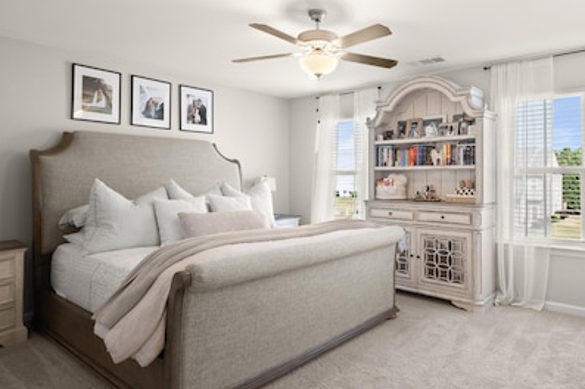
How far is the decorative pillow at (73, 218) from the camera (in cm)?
363.5
